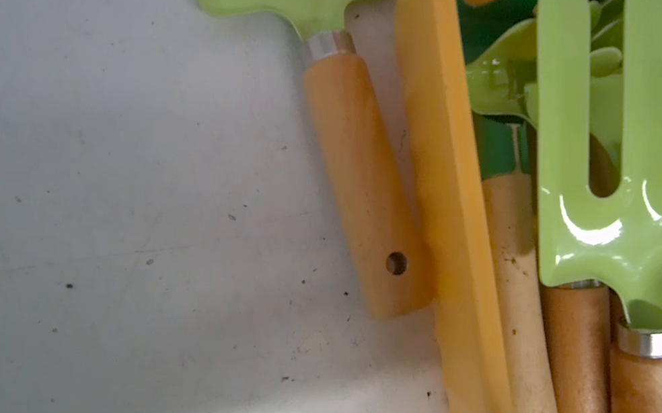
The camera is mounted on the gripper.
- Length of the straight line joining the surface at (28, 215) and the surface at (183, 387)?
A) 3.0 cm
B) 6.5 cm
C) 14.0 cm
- B) 6.5 cm
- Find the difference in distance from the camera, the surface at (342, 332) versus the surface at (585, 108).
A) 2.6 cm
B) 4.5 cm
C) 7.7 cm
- A) 2.6 cm
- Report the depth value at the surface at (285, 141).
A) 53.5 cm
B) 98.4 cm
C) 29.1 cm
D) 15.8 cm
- D) 15.8 cm
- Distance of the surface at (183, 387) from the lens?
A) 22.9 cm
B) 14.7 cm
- B) 14.7 cm
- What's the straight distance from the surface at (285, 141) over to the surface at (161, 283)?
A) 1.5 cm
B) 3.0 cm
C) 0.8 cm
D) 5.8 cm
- D) 5.8 cm
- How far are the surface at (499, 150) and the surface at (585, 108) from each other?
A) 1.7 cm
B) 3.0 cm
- B) 3.0 cm
